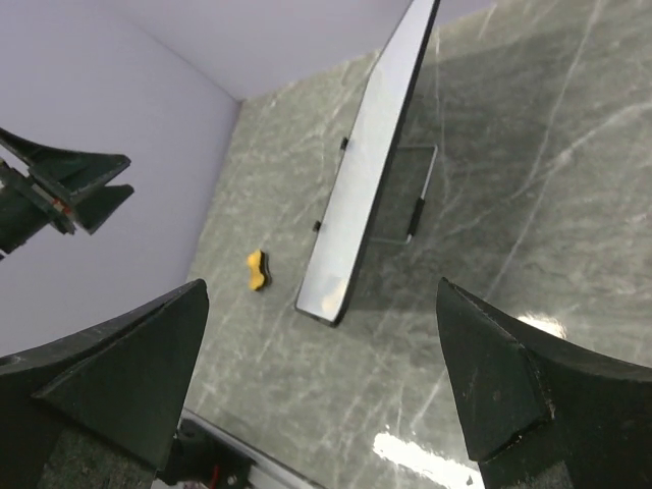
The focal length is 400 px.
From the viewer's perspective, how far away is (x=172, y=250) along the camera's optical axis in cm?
90.2

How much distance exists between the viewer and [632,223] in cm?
38.5

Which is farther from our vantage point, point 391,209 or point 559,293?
point 391,209

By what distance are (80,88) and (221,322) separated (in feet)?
1.74

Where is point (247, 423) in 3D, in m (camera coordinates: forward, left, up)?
(0.629, 0.137, -0.286)

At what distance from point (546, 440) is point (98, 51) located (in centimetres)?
97.7

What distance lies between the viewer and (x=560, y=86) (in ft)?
1.57

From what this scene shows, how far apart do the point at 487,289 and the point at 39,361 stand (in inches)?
17.56

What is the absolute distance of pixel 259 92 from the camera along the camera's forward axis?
37.93 inches

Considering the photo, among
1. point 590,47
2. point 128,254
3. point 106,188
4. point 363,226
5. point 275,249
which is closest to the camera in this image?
point 363,226

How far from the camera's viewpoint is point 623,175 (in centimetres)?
40.3

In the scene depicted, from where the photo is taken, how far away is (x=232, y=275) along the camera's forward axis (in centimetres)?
78.3

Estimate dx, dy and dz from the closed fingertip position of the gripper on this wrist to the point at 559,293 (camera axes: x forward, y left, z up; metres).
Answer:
(0.256, -0.236, -0.034)

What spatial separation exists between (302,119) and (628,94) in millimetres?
545

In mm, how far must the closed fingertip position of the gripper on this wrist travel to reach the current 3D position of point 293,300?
512

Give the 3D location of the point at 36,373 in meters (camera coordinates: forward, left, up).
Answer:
(0.067, 0.050, -0.022)

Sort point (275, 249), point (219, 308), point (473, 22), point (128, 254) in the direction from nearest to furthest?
point (473, 22) → point (275, 249) → point (219, 308) → point (128, 254)

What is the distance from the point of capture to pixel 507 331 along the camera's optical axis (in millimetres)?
94

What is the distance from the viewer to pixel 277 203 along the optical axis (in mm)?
766

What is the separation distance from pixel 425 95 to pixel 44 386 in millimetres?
630

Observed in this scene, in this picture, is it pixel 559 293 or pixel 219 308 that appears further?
pixel 219 308

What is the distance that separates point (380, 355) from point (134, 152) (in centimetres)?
67.3

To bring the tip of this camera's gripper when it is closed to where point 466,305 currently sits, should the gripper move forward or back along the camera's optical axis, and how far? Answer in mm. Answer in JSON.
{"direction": "back", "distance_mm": 33}

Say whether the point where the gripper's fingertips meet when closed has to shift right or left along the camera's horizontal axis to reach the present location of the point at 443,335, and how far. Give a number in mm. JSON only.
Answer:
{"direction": "right", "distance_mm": 44}

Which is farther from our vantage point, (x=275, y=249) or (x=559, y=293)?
(x=275, y=249)

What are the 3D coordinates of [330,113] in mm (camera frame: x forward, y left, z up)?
(752, 6, 242)

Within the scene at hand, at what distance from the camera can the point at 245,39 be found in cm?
80.4
